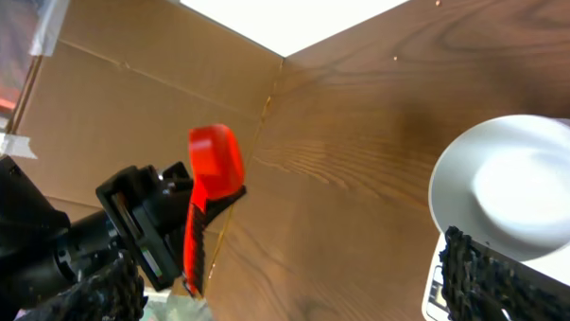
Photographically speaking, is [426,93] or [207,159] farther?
[426,93]

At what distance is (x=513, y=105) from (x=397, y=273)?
236 millimetres

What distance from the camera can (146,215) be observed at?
23.1cm

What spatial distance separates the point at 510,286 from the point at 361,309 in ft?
1.32

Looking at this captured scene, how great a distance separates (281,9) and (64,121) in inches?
24.32

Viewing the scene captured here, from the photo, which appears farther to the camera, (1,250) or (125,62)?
(125,62)

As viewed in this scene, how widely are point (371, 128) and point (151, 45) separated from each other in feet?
2.14

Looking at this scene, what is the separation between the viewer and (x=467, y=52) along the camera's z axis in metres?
0.40

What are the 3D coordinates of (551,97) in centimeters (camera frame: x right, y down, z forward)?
(26.3, -6.3, 30.4)

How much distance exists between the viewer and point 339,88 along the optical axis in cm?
65.1

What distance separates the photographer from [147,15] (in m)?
0.82

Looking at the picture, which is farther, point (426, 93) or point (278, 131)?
point (278, 131)

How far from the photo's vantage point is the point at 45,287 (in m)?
0.23

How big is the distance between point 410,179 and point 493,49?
186mm

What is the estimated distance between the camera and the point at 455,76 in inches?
16.09

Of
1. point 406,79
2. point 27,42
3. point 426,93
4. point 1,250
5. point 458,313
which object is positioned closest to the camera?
point 458,313

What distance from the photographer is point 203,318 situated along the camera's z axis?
98.1cm

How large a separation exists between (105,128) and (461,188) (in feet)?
2.76

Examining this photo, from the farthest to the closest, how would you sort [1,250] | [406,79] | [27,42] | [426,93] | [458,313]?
1. [27,42]
2. [406,79]
3. [426,93]
4. [1,250]
5. [458,313]

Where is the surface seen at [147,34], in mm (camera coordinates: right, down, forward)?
(-374, -343, 828)

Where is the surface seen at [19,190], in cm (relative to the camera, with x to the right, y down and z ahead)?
(-19.8, 2.3, 22.4)

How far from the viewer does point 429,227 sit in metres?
0.37

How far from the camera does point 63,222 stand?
0.813 ft
